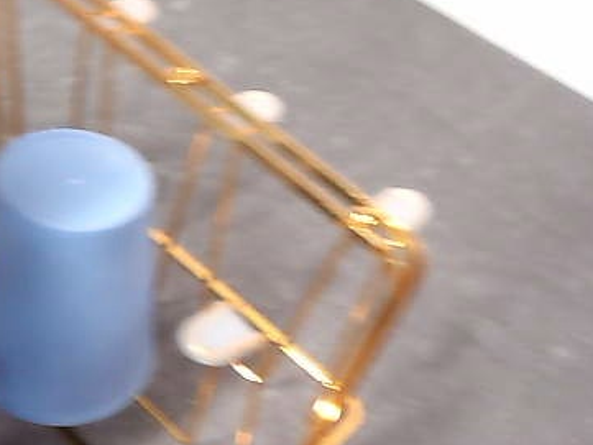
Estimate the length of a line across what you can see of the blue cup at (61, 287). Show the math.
Real size ≈ 12.4 cm
Edges: (61, 128), (61, 424)
Size in the image = 424 - 128 = 296 px
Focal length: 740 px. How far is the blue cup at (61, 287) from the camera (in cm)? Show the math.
Depth = focal length * real size / size in the image = 740 * 12.4 / 296 = 31.0 cm
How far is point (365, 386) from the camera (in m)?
0.420
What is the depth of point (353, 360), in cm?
28.7
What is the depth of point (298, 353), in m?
0.425
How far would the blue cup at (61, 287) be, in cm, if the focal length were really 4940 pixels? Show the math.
Depth = focal length * real size / size in the image = 4940 * 12.4 / 296 = 206.9 cm
